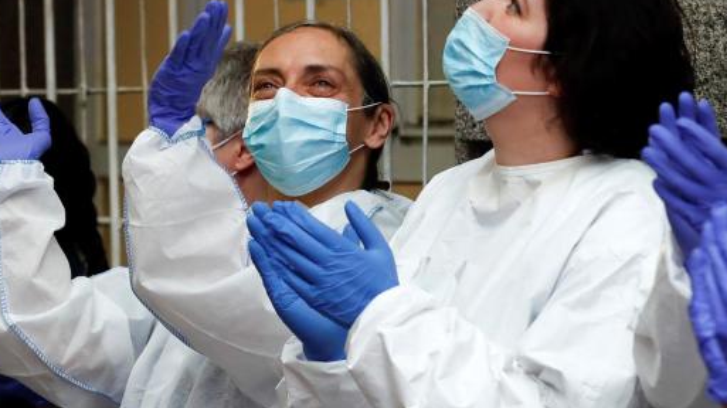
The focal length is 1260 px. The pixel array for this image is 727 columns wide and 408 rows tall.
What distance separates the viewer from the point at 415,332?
2.10 meters

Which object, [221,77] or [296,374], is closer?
[296,374]

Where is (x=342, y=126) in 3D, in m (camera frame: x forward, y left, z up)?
(3.05, 0.05, 0.19)

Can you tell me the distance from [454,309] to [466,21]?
0.70 meters

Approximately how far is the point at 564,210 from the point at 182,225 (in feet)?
2.92

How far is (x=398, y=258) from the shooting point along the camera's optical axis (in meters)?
2.65

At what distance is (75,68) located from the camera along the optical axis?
482 cm

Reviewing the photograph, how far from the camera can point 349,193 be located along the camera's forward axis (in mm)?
3094

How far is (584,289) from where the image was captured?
217 centimetres

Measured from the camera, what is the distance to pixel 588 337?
83.2 inches

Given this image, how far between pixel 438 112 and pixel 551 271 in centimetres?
180

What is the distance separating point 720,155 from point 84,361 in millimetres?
1820

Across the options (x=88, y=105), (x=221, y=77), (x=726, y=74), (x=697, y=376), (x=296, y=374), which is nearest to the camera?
(x=697, y=376)

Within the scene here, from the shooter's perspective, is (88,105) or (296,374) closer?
(296,374)

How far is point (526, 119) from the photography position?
253 centimetres

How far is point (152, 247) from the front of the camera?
9.09ft

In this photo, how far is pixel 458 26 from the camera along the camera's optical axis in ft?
8.56

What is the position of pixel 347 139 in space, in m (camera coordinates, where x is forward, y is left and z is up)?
(3.11, 0.04, 0.16)

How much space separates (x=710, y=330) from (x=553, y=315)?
21.0 inches

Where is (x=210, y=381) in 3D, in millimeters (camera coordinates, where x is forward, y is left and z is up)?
(2944, 359, -417)

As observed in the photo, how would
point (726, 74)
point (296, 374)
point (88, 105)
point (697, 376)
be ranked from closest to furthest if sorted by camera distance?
1. point (697, 376)
2. point (296, 374)
3. point (726, 74)
4. point (88, 105)

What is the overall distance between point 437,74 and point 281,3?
61 cm

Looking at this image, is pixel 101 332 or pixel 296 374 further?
pixel 101 332
